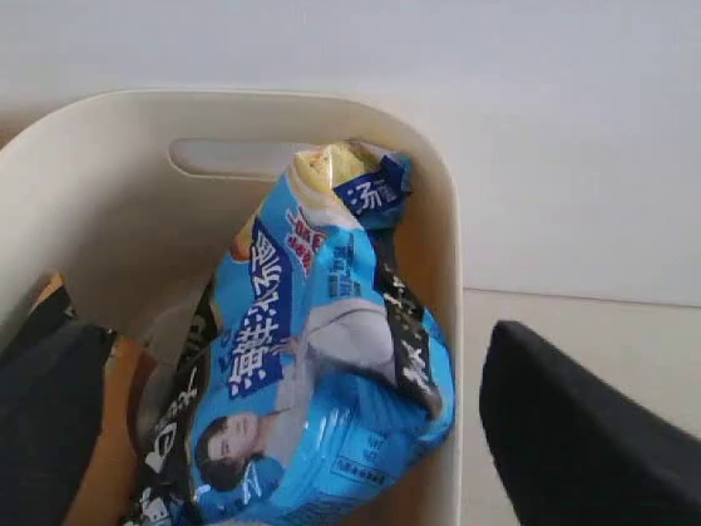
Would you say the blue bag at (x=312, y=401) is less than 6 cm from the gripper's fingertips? yes
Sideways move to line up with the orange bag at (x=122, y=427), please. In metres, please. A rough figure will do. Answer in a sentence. With respect to the gripper tips, the lateral displacement of the orange bag at (x=122, y=427) is 0.06 m left.
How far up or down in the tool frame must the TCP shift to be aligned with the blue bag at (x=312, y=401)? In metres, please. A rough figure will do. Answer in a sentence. The TCP, moving up or down in the gripper's own frame to center on the blue bag at (x=312, y=401), needs to go 0.03 m down.
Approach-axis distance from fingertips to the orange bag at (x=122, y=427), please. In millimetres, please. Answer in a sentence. The forward offset of the orange bag at (x=122, y=427) from the gripper's fingertips along the gripper's axis is 87 mm.
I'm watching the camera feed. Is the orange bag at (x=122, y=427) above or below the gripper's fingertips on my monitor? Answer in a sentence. The orange bag at (x=122, y=427) appears below the gripper's fingertips in the picture.
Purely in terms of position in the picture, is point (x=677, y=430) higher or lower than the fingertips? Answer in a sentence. In the picture, point (x=677, y=430) appears lower than the fingertips.
